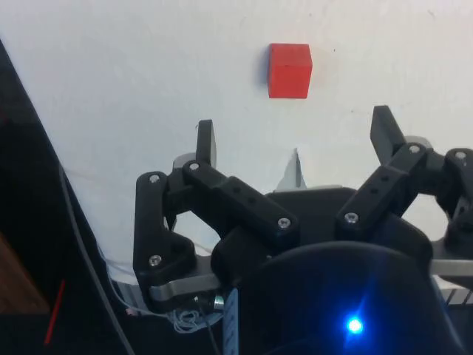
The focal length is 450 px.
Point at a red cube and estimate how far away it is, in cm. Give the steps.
Position in the image: (290, 70)
Edges: (289, 97), (290, 43)
Span in the image = sqrt((290 - 289)^2 + (97 - 43)^2) = 54 px
Actual span: about 6.7 cm
Depth = focal length * actual span / span in the image = 450 * 6.7 / 54 = 55.8 cm
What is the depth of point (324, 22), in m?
0.55
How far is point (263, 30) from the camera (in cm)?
56.0
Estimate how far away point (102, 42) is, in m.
0.57
